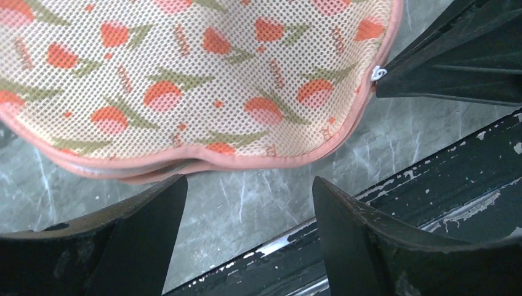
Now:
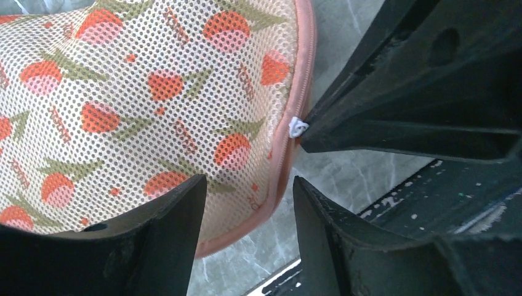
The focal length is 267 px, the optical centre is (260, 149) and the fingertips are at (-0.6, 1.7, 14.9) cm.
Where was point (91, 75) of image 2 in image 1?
[216, 6]
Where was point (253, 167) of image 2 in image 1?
[333, 104]
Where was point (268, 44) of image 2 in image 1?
[368, 11]
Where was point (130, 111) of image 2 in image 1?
[238, 43]
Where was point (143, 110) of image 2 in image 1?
[248, 45]
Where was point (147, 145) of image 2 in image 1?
[248, 73]
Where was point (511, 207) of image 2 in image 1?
[504, 194]
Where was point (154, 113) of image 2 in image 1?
[256, 50]
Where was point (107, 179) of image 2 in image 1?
[214, 92]
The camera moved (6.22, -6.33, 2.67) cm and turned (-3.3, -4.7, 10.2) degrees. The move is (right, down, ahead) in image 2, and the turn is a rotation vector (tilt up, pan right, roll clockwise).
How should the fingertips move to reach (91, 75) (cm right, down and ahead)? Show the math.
Same point in image 1: (216, 6)
Lens distortion: small
Corrected for the turn = (216, 6) rotated by (3.3, 4.7, -10.2) degrees = (211, -4)
Shift in x = 211 - 91 = 120 px
Pixels from centre = 211 - 260 = -49 px
Depth = (focal length · move right - pixels from centre · move ahead) / shift = (267 · 6.22 - (-49) · 2.67) / 120 = (1660.74 - (-130.83)) / 120 = 1791.57 / 120 = 14.9 cm
Right of the camera ≈ -9.6 cm
Down from the camera ≈ -4.2 cm
Offset = (right, down, depth) - fingertips = (-9.6, -4.2, 14.9) - (-0.6, 1.7, 14.9) = (-9.0, -5.9, 0.0) cm
Would closing now pinch that exact spot? no
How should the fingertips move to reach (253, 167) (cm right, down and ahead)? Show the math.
Same point in image 1: (333, 104)
Lens distortion: small
Corrected for the turn = (333, 104) rotated by (3.3, 4.7, -10.2) degrees = (347, 72)
Shift in y = 72 - 167 = -95 px
Pixels from centre = 72 - 149 = -77 px
Depth = (focal length · move down - pixels from centre · move ahead) / shift = (267 · (-6.33) - (-77) · 2.67) / (-95) = (-1690.11 - (-205.59)) / (-95) = -1484.52 / (-95) = 15.6 cm
Right of the camera = (x - centre x) · depth / focal length = (253 - 260) · 15.6 / 267 = -0.4 cm
Down from the camera = (y - centre y) · depth / focal length = (167 - 149) · 15.6 / 267 = 1.1 cm
Offset = (right, down, depth) - fingertips = (-0.4, 1.1, 15.6) - (-0.6, 1.7, 14.9) = (0.2, -0.6, 0.7) cm
Would closing now pinch that exact spot? maybe
